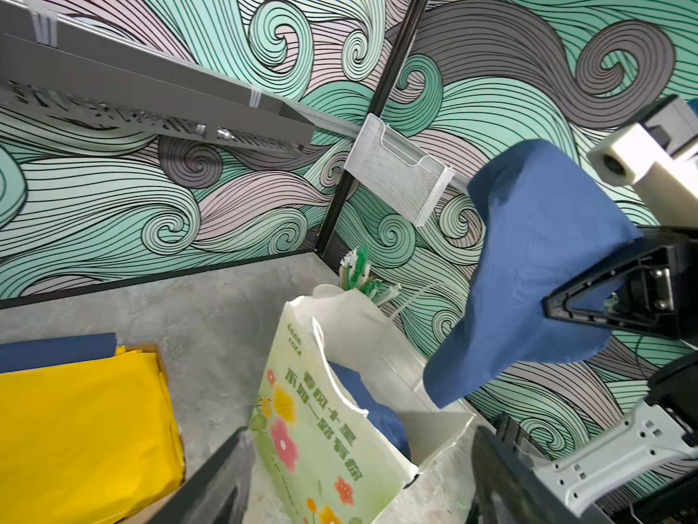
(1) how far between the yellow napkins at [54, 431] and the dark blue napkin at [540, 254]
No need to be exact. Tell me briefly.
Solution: Looks like 53 cm.
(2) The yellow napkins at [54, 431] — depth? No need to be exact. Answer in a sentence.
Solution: It's about 35 cm away.
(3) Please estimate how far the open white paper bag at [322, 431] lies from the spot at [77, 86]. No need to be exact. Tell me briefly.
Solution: 42 cm or so.
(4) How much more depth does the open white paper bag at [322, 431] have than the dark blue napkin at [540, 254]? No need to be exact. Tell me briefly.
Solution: Looks like 12 cm.
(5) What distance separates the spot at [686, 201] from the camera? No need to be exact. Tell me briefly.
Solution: Roughly 18 cm.
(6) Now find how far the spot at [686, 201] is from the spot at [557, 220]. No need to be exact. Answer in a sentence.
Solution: It comes to 7 cm.
